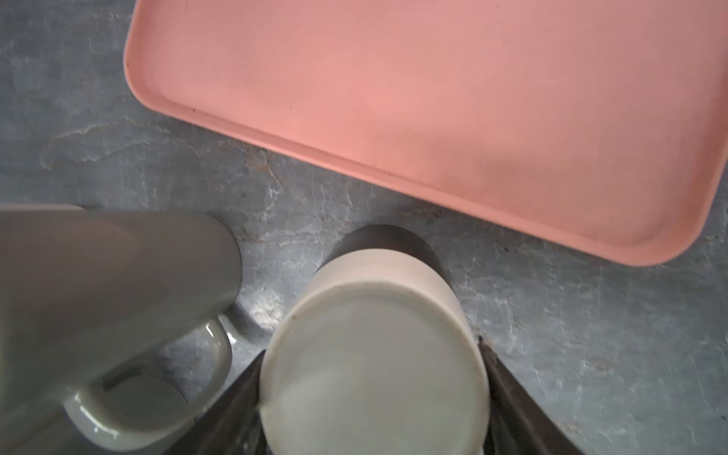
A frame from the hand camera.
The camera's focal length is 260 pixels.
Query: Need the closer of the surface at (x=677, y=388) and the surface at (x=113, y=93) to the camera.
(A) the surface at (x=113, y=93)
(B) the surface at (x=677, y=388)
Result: B
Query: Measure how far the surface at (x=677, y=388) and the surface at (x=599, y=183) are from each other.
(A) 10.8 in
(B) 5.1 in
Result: B
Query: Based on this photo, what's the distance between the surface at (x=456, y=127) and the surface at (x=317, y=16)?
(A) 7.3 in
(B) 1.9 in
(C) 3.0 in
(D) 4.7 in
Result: D
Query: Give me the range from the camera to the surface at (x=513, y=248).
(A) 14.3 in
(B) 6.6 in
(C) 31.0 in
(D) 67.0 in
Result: B
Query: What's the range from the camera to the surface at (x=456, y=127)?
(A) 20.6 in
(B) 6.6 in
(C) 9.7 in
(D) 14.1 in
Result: B
